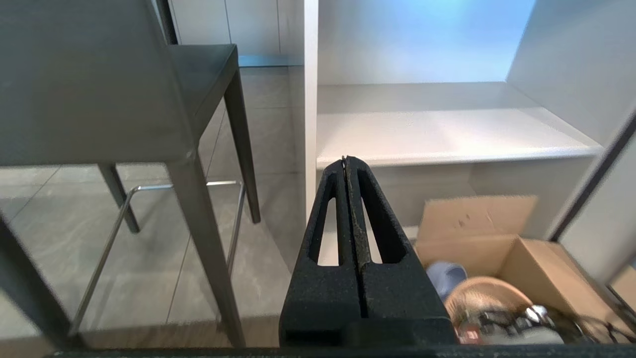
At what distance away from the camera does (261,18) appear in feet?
6.77

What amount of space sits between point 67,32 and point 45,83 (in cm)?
7.0

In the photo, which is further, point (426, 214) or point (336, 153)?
point (426, 214)

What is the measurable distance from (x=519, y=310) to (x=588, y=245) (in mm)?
208

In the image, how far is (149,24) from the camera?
334 mm

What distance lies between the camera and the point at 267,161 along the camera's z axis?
1365 millimetres

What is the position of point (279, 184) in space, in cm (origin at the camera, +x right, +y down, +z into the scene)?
(-15.8, 2.0, 124.4)

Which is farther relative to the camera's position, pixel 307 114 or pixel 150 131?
pixel 307 114

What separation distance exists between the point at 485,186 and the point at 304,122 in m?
0.72

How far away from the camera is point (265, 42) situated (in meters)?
2.16

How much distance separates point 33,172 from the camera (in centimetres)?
127.5

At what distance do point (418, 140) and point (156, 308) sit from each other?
0.77 metres

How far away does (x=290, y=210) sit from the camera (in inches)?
44.61

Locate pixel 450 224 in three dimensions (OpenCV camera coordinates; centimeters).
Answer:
(28.2, 9.8, 69.3)

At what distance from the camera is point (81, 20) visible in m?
0.32

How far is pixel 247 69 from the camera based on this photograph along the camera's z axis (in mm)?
2209

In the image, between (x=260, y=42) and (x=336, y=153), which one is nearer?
(x=336, y=153)

